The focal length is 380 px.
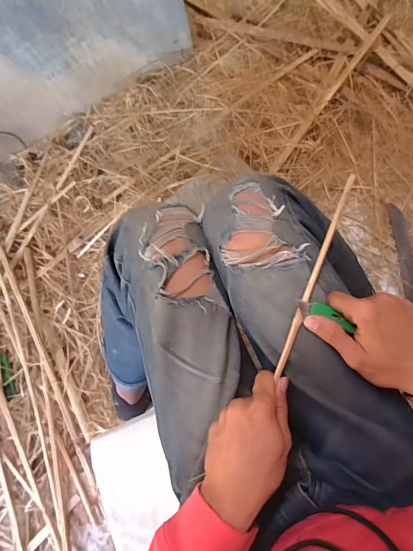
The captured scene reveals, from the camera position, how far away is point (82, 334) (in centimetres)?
92.5

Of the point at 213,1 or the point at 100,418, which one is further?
the point at 213,1

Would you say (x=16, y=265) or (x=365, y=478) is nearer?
(x=365, y=478)

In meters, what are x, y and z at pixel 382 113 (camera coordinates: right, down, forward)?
(0.449, -0.408, 0.908)

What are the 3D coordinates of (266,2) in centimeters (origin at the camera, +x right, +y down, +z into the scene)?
(17.8, -77.1, 107.2)

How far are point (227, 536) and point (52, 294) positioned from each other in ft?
2.429

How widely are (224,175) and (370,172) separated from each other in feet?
1.161

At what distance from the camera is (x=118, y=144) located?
3.303 ft

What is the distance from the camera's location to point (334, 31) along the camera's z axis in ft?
3.227

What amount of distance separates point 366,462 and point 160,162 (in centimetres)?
79.2

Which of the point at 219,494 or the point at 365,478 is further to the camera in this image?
the point at 365,478

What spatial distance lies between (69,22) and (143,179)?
32.7 cm

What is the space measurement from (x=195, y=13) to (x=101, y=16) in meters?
0.349

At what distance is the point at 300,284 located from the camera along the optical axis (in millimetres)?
401

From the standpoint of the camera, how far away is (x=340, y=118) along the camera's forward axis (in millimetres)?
901

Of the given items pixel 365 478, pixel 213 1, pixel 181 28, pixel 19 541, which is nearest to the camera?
pixel 365 478

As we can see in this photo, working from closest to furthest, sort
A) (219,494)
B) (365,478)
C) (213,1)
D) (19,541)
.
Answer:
(219,494) < (365,478) < (19,541) < (213,1)

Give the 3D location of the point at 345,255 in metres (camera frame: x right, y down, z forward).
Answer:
(0.211, -0.030, 0.545)

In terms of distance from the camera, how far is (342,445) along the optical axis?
411 mm

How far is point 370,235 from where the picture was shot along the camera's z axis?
0.869m

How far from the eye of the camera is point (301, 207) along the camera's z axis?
1.459 ft

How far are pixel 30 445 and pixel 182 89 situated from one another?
911 millimetres

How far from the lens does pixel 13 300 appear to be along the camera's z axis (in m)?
0.942
